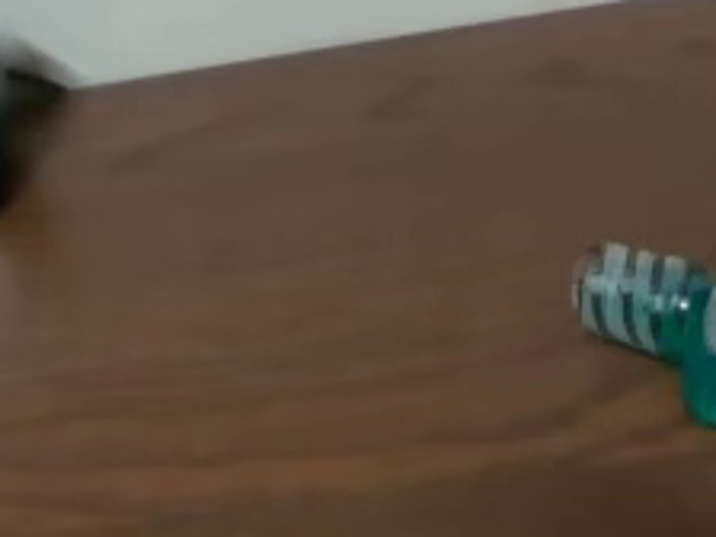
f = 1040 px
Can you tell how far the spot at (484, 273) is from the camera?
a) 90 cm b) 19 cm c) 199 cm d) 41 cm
d)
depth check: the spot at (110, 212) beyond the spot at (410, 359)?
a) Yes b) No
a)
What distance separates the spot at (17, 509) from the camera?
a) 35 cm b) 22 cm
a)
